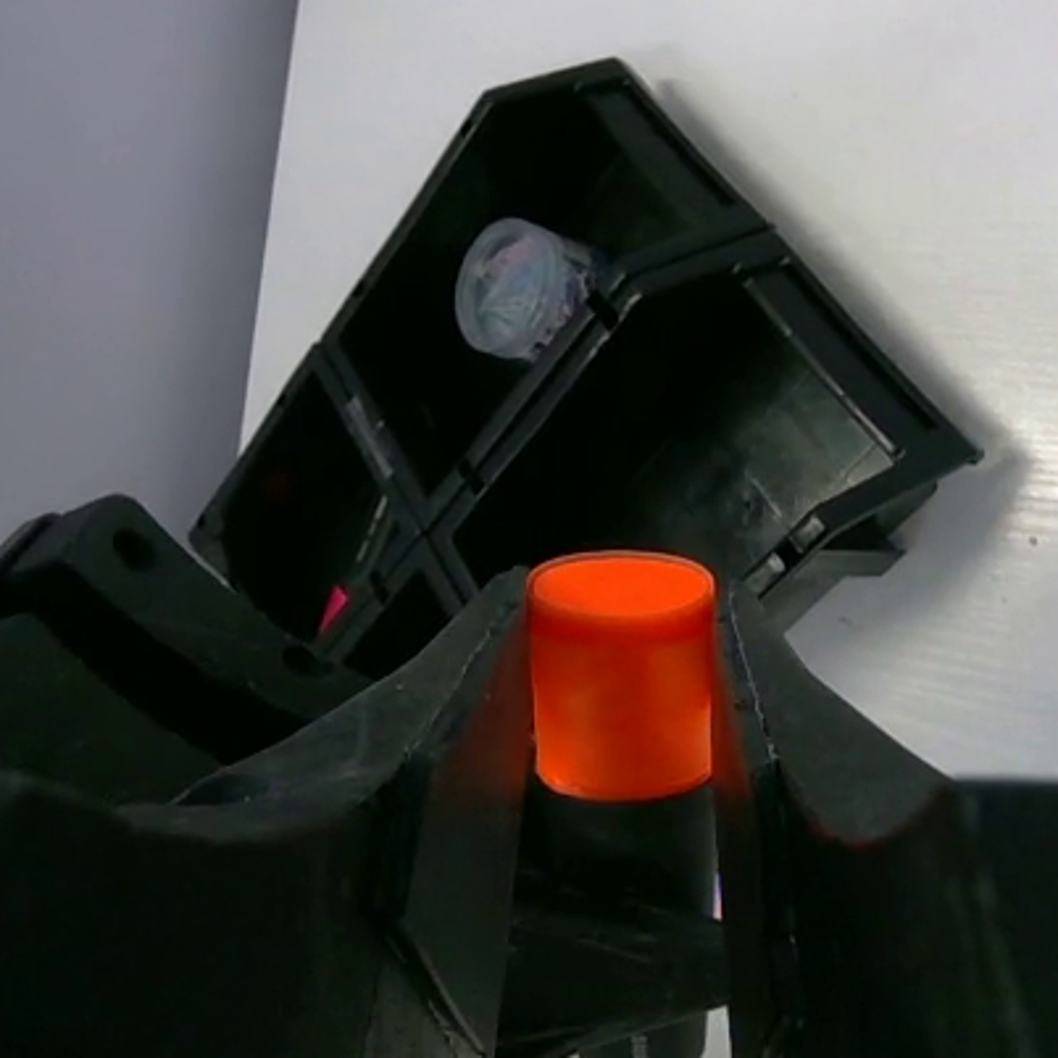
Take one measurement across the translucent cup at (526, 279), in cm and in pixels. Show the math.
True span ≈ 6.0 cm
Edge pixels: (493, 355), (548, 230)
Span in the image = √((548 − 493)² + (355 − 230)²) = 137 px
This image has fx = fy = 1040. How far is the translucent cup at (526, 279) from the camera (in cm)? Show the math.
Distance from the camera = focal length × true span ÷ span in the image = 1040 × 6.0 ÷ 137 = 45.5 cm
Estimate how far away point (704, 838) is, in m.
0.154
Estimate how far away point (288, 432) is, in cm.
50.0
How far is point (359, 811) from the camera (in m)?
0.066
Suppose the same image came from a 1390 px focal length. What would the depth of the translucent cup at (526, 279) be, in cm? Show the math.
Distance from the camera = focal length × true span ÷ span in the image = 1390 × 6.0 ÷ 137 = 60.9 cm
